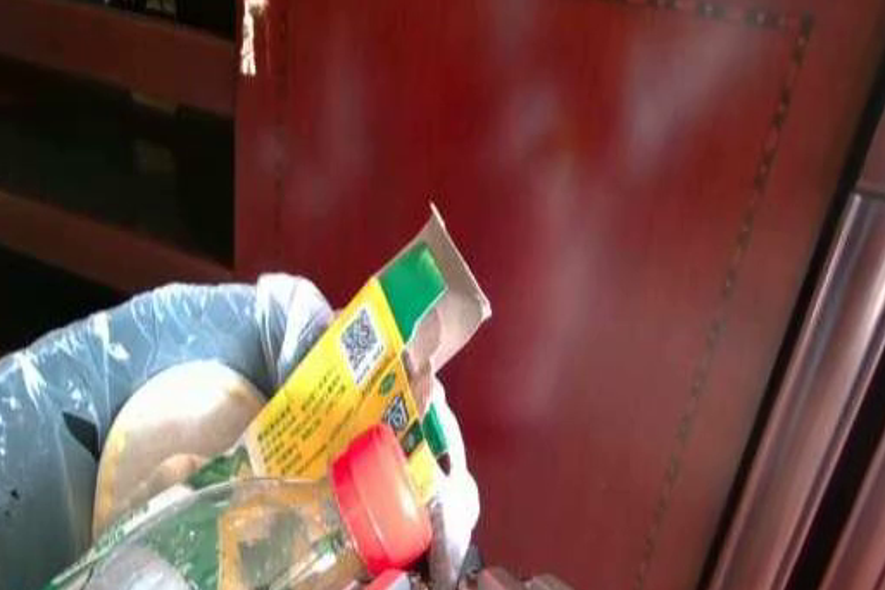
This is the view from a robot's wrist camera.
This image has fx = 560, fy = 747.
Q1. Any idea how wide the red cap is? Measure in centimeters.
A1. ~2.0cm.

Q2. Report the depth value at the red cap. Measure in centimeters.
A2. ~15.4cm.

